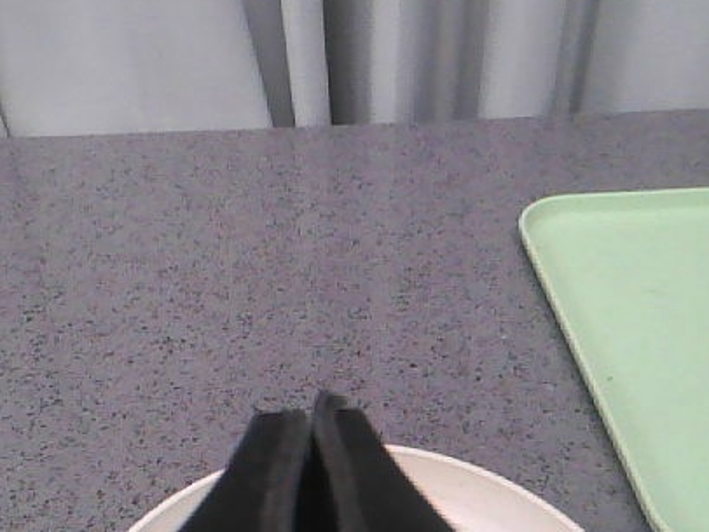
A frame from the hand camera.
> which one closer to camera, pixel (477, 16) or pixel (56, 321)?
pixel (56, 321)
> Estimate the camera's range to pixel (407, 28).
roughly 0.618 metres
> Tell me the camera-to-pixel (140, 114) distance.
roughly 0.628 metres
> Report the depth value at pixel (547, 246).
roughly 0.497 metres
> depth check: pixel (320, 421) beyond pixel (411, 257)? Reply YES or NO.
NO
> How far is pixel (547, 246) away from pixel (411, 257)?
roughly 0.078 metres
